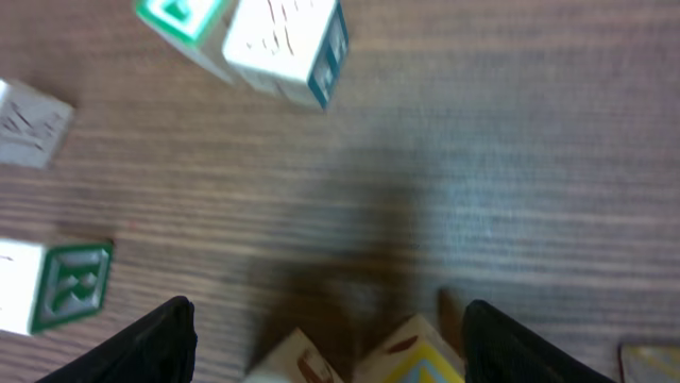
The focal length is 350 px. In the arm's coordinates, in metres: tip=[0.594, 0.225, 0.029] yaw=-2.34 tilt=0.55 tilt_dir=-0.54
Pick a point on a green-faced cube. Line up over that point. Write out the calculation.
Green-faced cube: pixel (53, 276)
Going straight down, the gripper lands at: (348, 294)
Offset right in the picture ≈ -0.101 m
Offset up in the picture ≈ 0.007 m
Picture right, in the arm's axes = (cos(yaw), sin(yaw)) = (cos(-2.34), sin(-2.34)) = (-0.696, -0.718)
Picture up, in the arm's axes = (-sin(yaw), cos(yaw)) = (0.718, -0.696)
Move = offset right × picture right + offset up × picture up = -0.101 × (-0.696, -0.718) + 0.007 × (0.718, -0.696) = (0.075, 0.068) m
Target = tip + move = (0.594, 0.225) + (0.075, 0.068) = (0.669, 0.293) m
Distance to move = √(0.075² + 0.068²) = 0.101 m
Already lined up (within 0.02 m)? 0.101 ≥ 0.02, so no
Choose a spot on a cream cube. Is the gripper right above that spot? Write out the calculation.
Cream cube: pixel (34, 113)
Going straight down, the gripper lands at: (348, 294)
Offset right in the picture ≈ -0.128 m
Offset up in the picture ≈ 0.070 m
Picture right, in the arm's axes = (cos(yaw), sin(yaw)) = (cos(-2.34), sin(-2.34)) = (-0.696, -0.718)
Picture up, in the arm's axes = (-sin(yaw), cos(yaw)) = (0.718, -0.696)
Move = offset right × picture right + offset up × picture up = -0.128 × (-0.696, -0.718) + 0.070 × (0.718, -0.696) = (0.139, 0.043) m
Target = tip + move = (0.594, 0.225) + (0.139, 0.043) = (0.733, 0.268) m
Distance to move = √(0.139² + 0.043²) = 0.145 m
Lined up (within 0.02 m)? 0.145 ≥ 0.02, so no
